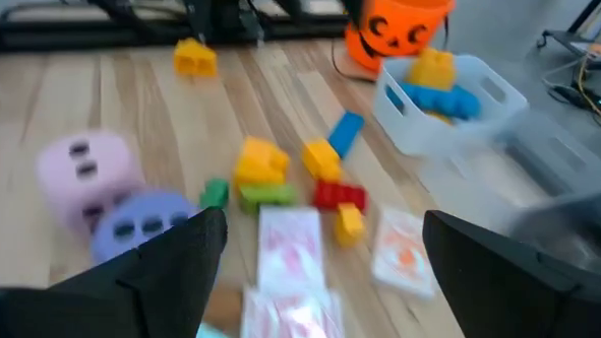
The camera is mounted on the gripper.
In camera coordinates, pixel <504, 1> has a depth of 356cm.
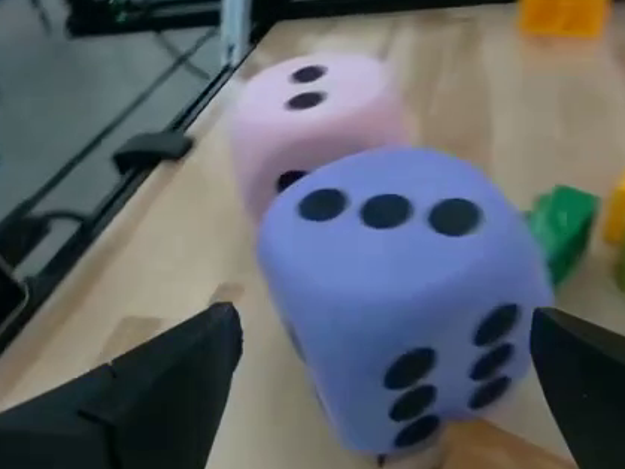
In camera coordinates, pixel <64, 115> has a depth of 250cm.
